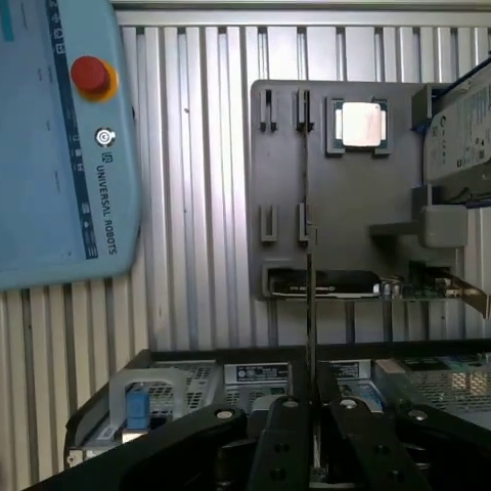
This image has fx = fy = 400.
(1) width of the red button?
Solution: I'd say 2.9cm.
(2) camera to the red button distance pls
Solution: 33.1cm or so.
